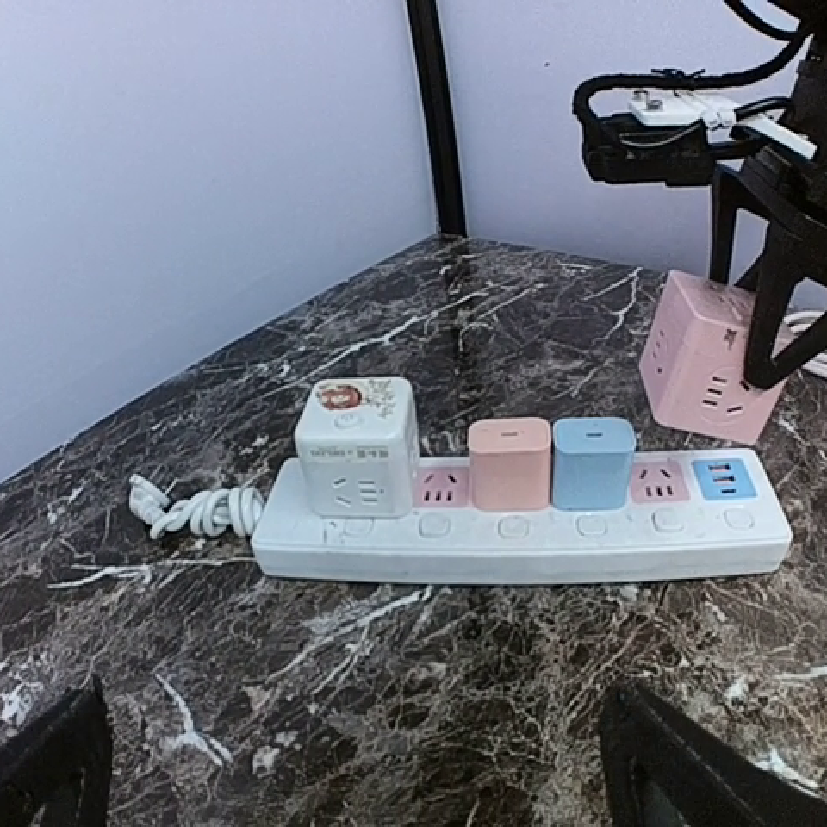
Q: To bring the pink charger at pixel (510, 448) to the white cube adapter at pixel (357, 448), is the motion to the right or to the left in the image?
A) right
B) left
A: B
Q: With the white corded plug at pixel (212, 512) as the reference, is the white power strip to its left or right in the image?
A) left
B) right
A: B
